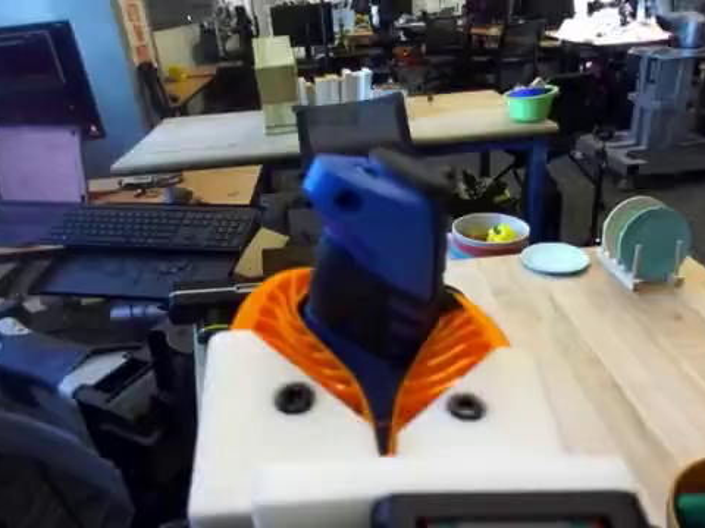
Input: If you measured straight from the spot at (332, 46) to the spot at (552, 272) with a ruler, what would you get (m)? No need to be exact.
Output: 4.3 m
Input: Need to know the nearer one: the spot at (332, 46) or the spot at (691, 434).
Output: the spot at (691, 434)
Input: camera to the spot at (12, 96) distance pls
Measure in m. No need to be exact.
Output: 1.7 m
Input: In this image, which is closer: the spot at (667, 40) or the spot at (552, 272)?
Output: the spot at (552, 272)
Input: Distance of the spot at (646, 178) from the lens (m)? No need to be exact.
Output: 3.5 m
